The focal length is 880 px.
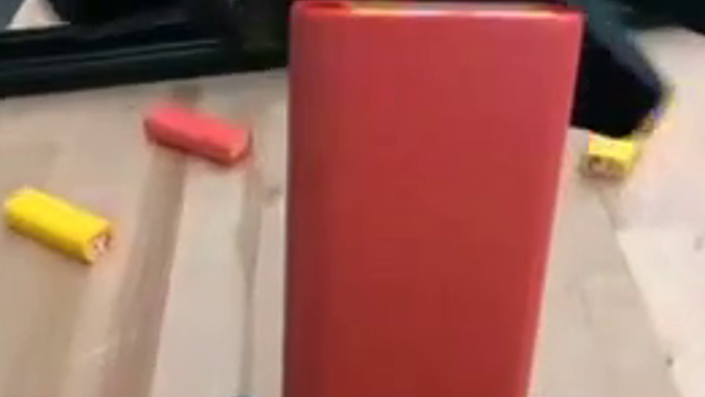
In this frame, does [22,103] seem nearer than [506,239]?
No

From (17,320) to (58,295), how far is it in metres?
0.026

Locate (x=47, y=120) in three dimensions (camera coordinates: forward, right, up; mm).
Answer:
(606, -216, 55)

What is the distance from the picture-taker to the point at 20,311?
448 millimetres

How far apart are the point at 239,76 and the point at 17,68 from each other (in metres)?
0.168

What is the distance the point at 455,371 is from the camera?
0.281 ft

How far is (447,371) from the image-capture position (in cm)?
8.6

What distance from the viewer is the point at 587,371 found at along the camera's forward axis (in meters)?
0.395

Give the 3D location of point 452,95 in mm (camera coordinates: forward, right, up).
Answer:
(79, 8, 9)

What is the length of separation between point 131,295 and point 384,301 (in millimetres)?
390

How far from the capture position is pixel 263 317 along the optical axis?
43.4 centimetres

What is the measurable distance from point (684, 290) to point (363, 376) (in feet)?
1.249

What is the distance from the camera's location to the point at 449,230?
0.271 feet

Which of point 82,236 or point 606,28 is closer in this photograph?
point 606,28

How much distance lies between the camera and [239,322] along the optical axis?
0.431 m

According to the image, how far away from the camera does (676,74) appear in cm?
59.2

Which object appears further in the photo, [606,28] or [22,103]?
[22,103]

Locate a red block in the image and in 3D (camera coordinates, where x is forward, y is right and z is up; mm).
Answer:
(428,320), at (84, 7, -12)
